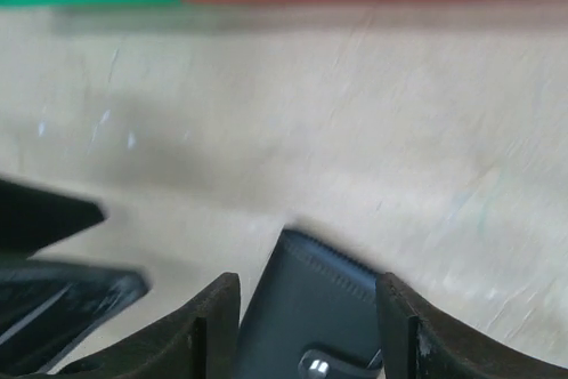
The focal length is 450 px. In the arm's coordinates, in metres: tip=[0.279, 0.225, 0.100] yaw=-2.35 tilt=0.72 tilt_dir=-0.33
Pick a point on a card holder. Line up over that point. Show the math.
Card holder: pixel (309, 359)
Where the gripper would land: (370, 223)
Gap right in the picture ≈ -0.024 m
Gap up in the picture ≈ -0.071 m
Picture right, in the arm's axes = (cos(yaw), sin(yaw)) = (cos(-2.35), sin(-2.35)) = (-0.703, -0.711)
Picture up, in the arm's axes = (-sin(yaw), cos(yaw)) = (0.711, -0.703)
Move = gap right * picture right + gap up * picture up = -0.024 * (-0.703, -0.711) + (-0.071) * (0.711, -0.703) = (-0.034, 0.067) m
New position = tip + move = (0.279, 0.225) + (-0.034, 0.067) = (0.245, 0.292) m
Distance to move = sqrt((-0.034)^2 + 0.067^2) = 0.075 m
Lined up before the move (within 0.02 m)? 0.075 >= 0.02, so no
